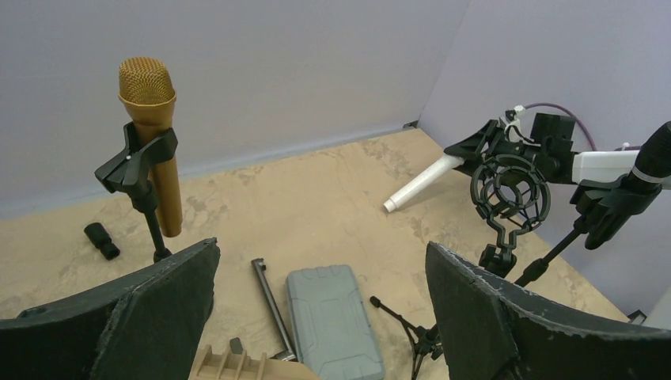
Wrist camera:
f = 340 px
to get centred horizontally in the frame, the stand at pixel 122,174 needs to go right.
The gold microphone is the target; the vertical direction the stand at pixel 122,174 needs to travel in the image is up.
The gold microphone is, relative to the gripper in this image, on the left.
